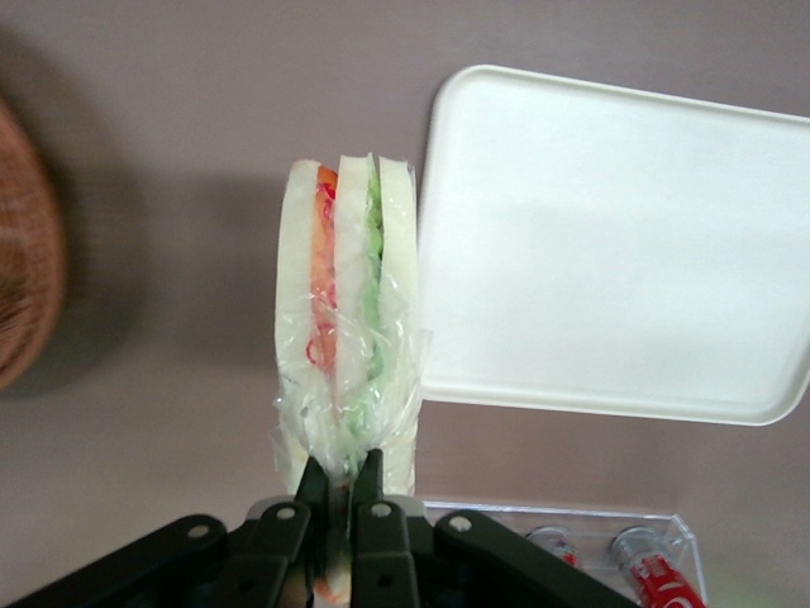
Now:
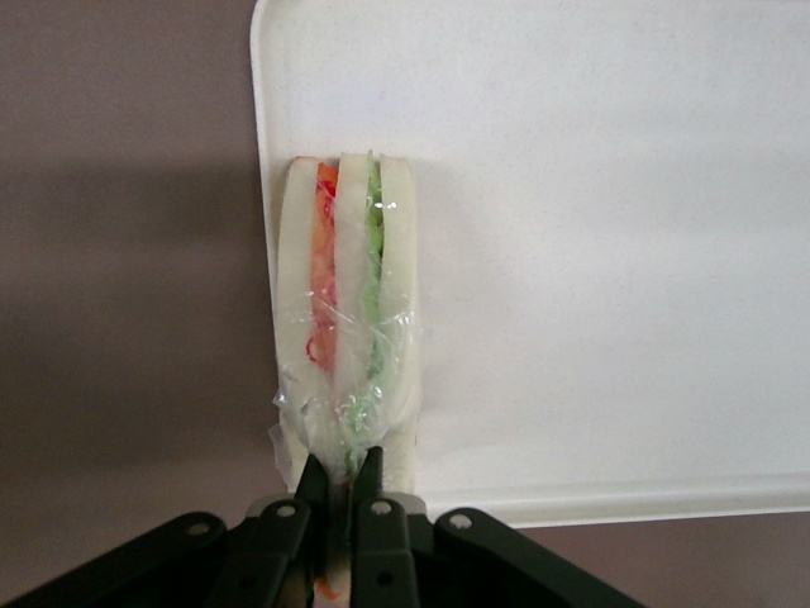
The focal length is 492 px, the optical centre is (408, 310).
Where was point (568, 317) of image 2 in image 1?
[580, 280]
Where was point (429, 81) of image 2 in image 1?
[523, 137]
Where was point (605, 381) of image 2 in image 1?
[596, 324]
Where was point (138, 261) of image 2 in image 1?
hidden
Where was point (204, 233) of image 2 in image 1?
hidden
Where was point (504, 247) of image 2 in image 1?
[549, 234]
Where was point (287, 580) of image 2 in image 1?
on the gripper
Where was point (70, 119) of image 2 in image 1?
[328, 132]
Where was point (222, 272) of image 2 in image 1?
hidden
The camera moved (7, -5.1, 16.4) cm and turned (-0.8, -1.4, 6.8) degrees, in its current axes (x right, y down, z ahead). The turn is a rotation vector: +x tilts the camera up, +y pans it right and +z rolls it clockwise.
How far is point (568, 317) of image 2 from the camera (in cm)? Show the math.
In image 1: (580, 280)
Lens distortion: small
Corrected for the turn = (580, 280) rotated by (0.8, 1.4, -6.8) degrees = (589, 252)
Disparity in y = 252 - 317 = -65 px
Pixels from centre = 252 - 310 = -58 px
Depth = (focal length * move down - pixels from centre * move ahead) / disparity = (492 * (-5.1) - (-58) * 16.4) / (-65) = (-2509.2 - (-951.2)) / (-65) = -1558 / (-65) = 24.0 cm
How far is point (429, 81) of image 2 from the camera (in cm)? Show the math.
In image 1: (523, 137)
Lens distortion: small
Corrected for the turn = (523, 137) rotated by (0.8, 1.4, -6.8) degrees = (514, 115)
Disparity in x = 514 - 429 = 85 px
Pixels from centre = 514 - 408 = 106 px
Depth = (focal length * move right - pixels from centre * move ahead) / disparity = (492 * 7 - 106 * 16.4) / 85 = (3444 - 1738.4) / 85 = 1705.6 / 85 = 20.1 cm
